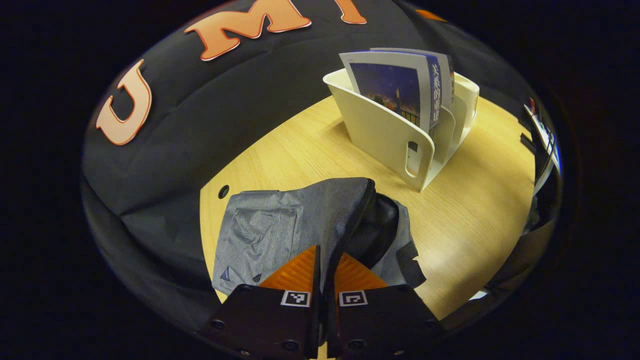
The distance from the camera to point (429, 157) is 17.8 cm.
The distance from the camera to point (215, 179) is 56.6 cm.
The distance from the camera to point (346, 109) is 28.3 cm.
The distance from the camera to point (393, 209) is 20.9 cm.
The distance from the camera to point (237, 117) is 46.0 cm.
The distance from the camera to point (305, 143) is 45.4 cm.
